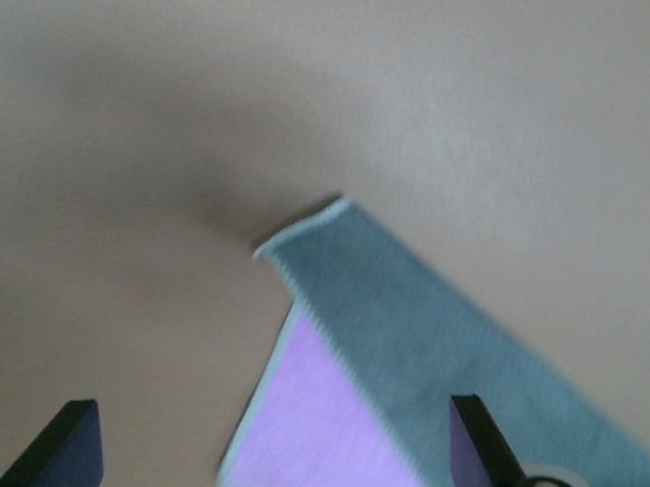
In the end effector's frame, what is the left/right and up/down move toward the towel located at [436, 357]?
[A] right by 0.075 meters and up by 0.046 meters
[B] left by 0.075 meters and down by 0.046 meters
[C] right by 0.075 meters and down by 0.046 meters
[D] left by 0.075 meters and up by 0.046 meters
C
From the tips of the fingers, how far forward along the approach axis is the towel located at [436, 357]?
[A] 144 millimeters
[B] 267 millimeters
A
